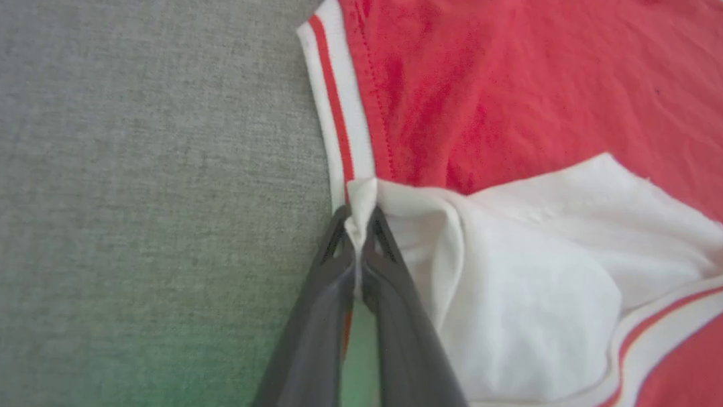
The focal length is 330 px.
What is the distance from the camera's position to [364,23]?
0.381 feet

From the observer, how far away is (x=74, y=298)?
8.1 cm

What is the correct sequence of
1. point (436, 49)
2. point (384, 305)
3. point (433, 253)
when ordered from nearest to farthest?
point (384, 305) < point (433, 253) < point (436, 49)

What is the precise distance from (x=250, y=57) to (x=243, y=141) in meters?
0.031

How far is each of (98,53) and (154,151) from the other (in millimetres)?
39

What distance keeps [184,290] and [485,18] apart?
5.40 inches

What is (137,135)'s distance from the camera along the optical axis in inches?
3.67

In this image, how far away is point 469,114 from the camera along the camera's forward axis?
4.56 inches

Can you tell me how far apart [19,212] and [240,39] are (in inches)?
3.27

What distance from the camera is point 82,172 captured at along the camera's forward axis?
88 millimetres

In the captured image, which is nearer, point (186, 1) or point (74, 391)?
point (74, 391)

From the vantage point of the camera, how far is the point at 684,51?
6.31 inches

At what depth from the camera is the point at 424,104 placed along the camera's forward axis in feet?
0.375

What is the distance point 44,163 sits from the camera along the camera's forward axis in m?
0.086

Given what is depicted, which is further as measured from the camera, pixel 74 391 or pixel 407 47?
pixel 407 47

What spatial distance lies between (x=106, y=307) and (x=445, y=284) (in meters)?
0.090

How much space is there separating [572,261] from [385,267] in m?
0.061

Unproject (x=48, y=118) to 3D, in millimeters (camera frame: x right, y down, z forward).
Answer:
(-92, -25, 88)

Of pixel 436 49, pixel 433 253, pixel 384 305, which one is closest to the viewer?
pixel 384 305

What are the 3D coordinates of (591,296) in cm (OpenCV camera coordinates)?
(6.9, 2.8, 10.0)

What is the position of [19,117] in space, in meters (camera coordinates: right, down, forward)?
(-0.100, -0.025, 0.087)

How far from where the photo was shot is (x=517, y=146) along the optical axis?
4.70 inches

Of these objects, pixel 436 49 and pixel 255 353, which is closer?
pixel 255 353
